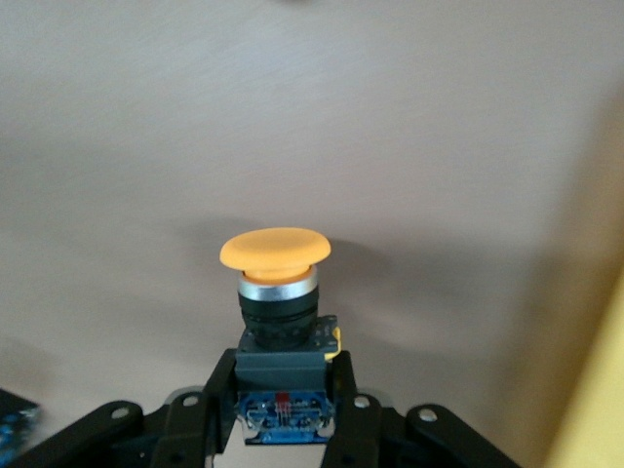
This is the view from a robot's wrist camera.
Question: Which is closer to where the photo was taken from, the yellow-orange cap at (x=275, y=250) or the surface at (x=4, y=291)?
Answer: yellow-orange cap at (x=275, y=250)

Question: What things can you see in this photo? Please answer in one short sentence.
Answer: I can see a push button with a mushroom-shaped yellow-orange top, black gripper parts with screws, some blue electronics, and a blurry yellow object at the right edge.

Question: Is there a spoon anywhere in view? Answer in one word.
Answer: No

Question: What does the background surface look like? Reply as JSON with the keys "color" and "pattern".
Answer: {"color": "light grey", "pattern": "plain"}

